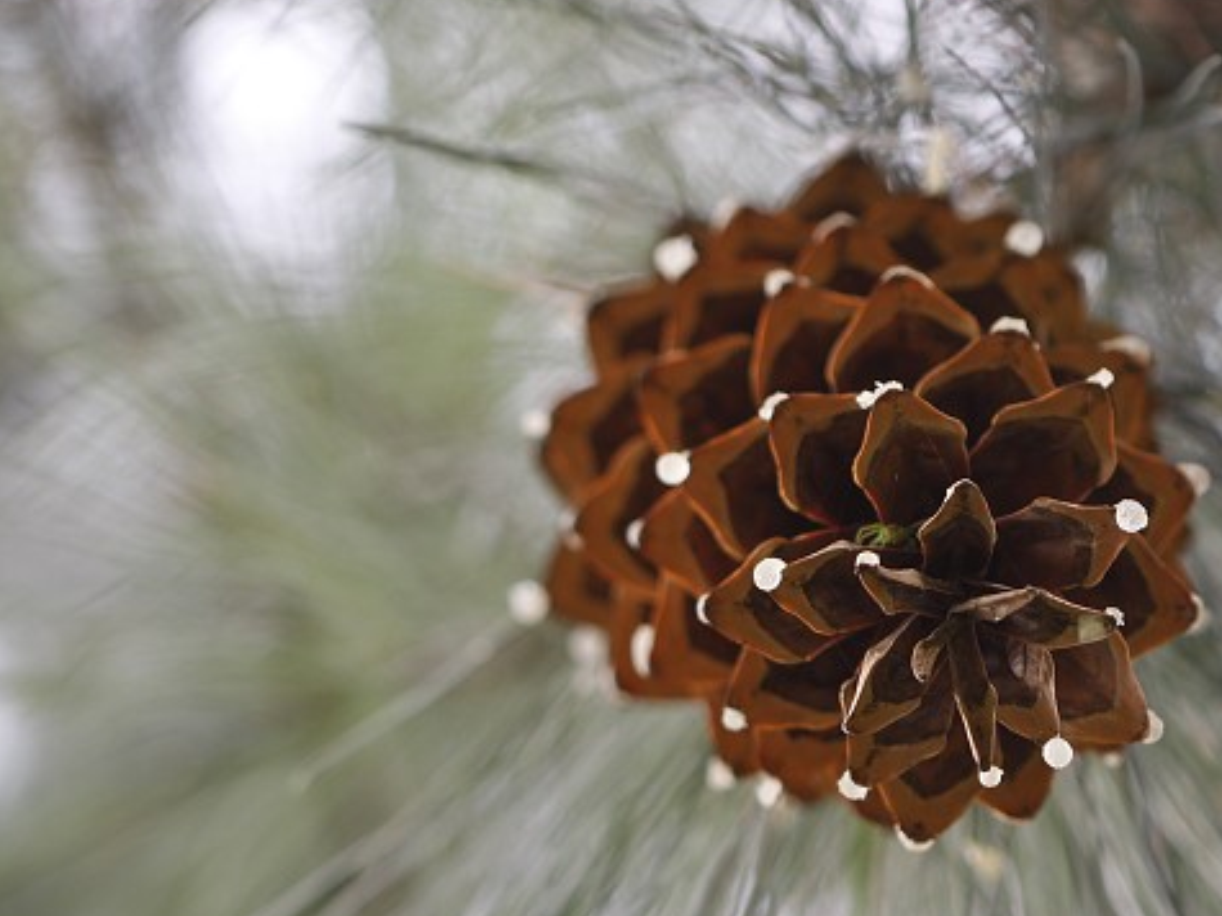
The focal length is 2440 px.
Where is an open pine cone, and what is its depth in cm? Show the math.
Pixel: (873, 503)
Edge pixels: (657, 250), (1110, 750)
Apparent size = √((1110 - 657)² + (750 - 250)²) = 675 px
Real size ≈ 7.5 cm
Depth = focal length · real size / apparent size = 2440 · 7.5 / 675 = 27.1 cm
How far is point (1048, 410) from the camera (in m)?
0.264
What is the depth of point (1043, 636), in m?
0.255
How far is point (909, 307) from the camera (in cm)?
27.8
